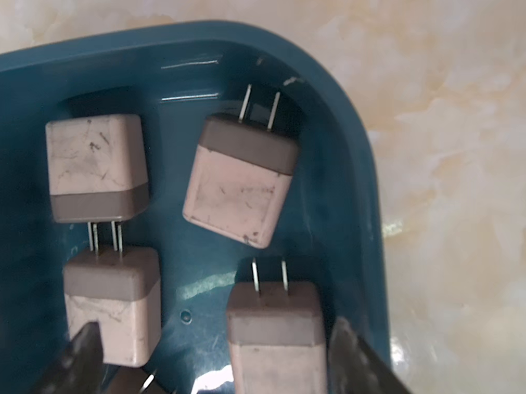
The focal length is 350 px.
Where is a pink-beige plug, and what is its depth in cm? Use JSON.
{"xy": [246, 157], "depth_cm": 14.4}
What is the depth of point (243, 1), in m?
0.17
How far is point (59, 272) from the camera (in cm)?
19.4
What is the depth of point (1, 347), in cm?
16.0
